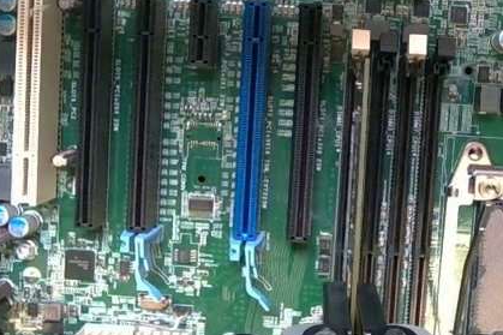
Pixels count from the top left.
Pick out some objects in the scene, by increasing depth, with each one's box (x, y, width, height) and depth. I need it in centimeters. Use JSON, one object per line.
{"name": "blue expansion slot", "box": [230, 0, 41, 261], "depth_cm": 17.8}
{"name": "black expansion slot", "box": [287, 2, 36, 242], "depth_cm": 18.0}
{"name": "black memory slot", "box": [361, 47, 32, 235], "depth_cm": 18.4}
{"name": "black memory slot", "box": [408, 59, 39, 266], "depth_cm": 18.7}
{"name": "black memory slot", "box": [383, 58, 34, 265], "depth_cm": 18.7}
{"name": "black memory slot", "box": [333, 61, 24, 220], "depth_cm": 18.8}

